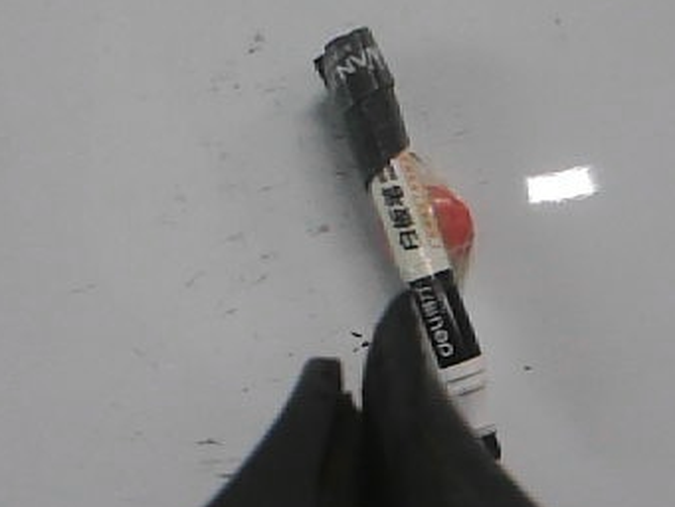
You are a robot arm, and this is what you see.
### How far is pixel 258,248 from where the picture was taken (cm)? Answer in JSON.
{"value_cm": 33.1}

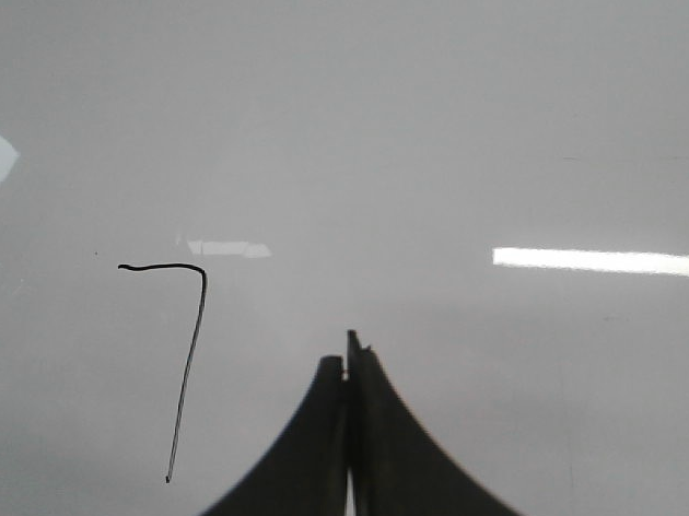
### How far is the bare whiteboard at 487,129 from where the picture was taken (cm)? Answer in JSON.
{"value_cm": 37.4}

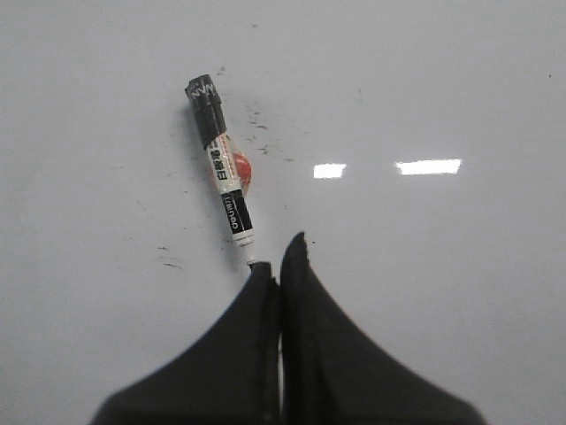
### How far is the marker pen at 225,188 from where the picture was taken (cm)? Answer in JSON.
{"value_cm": 29.0}

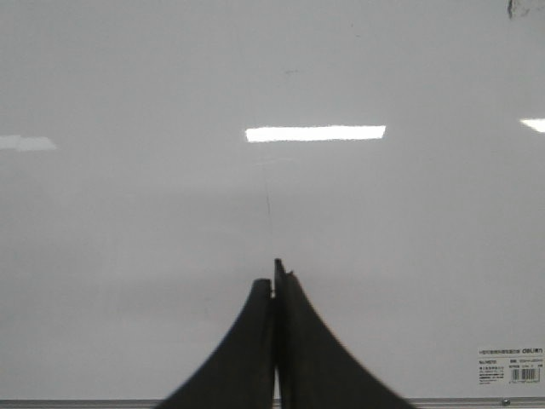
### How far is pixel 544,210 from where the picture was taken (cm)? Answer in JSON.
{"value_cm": 30.5}

